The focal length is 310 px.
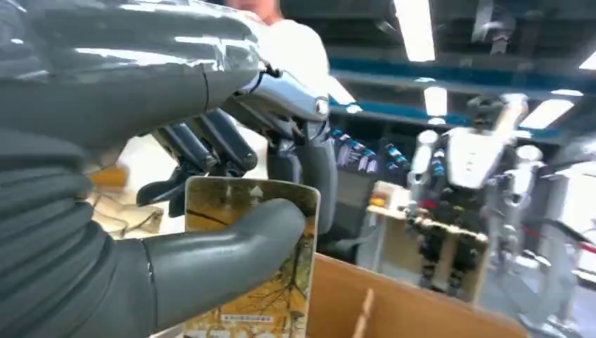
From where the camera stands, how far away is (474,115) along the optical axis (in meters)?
2.028

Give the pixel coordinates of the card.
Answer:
[270, 301]

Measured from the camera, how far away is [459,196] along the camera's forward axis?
1.977 m

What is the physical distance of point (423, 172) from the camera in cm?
201.4

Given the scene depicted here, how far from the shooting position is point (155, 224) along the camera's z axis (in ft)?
2.039

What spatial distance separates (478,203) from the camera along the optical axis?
1927mm

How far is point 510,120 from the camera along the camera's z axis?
5.956 ft

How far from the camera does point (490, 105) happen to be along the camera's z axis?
77.07 inches

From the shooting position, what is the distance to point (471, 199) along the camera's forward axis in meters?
1.943
